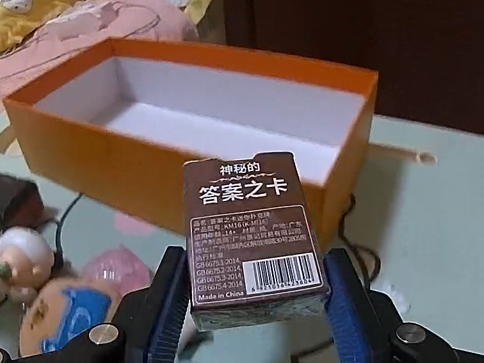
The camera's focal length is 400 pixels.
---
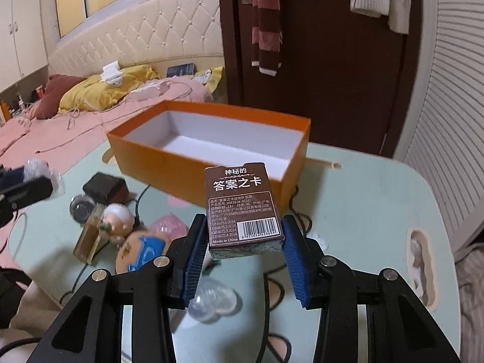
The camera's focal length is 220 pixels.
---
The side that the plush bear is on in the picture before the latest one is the left.
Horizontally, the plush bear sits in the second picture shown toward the left.
